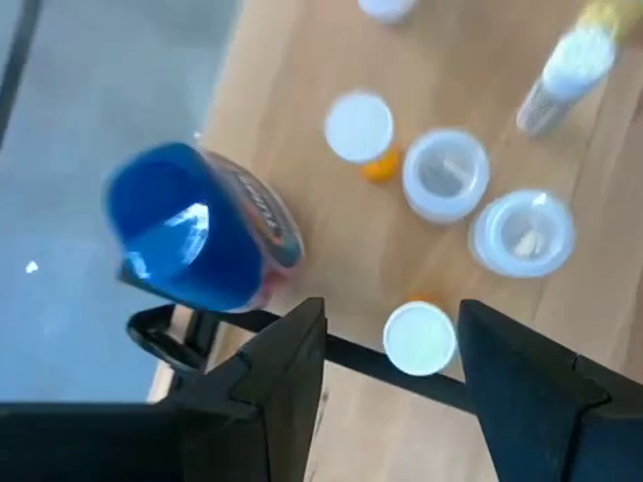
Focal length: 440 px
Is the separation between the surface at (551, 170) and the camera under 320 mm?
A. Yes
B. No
A
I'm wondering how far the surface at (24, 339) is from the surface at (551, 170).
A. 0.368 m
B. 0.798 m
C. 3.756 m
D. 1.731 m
D
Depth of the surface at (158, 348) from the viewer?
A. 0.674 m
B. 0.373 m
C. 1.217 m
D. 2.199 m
B
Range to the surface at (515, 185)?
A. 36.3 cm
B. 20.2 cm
B
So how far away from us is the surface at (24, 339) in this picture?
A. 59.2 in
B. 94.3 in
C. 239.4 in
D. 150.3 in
A
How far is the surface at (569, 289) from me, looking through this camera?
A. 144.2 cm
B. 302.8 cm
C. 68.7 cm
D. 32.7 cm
D
